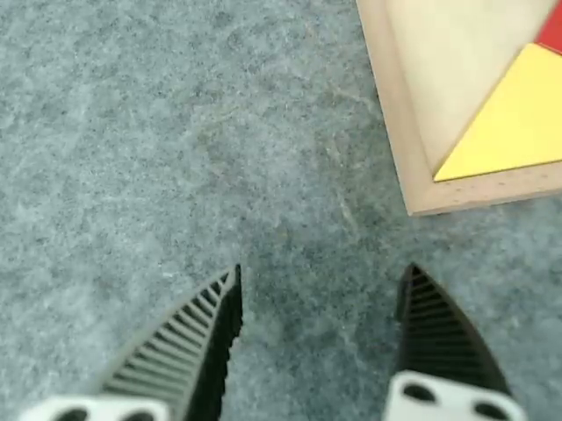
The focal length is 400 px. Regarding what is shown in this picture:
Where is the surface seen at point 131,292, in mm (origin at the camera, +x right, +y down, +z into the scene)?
(-47, 29, 132)

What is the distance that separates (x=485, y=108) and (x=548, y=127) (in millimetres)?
20

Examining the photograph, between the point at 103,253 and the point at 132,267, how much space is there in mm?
12

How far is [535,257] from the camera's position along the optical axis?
0.394 feet

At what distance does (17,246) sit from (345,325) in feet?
0.378

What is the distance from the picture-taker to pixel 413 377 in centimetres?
7.3

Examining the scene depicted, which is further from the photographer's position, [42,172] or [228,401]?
[42,172]

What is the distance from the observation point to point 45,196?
143mm

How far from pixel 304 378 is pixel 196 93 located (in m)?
0.103

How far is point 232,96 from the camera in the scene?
14.4 centimetres

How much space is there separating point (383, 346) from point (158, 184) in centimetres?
9.0

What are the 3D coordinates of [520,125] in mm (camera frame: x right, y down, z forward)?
(79, -25, 127)

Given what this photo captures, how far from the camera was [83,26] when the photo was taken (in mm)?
160

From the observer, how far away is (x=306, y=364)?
12.0cm

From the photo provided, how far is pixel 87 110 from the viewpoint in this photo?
150 mm

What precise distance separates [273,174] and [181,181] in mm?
32

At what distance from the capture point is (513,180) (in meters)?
0.124

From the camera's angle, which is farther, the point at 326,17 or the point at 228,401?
the point at 326,17

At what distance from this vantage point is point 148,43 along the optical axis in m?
0.154

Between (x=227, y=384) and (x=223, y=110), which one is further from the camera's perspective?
(x=223, y=110)

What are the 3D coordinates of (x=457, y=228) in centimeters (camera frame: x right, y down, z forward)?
(5.7, 0.7, 12.4)
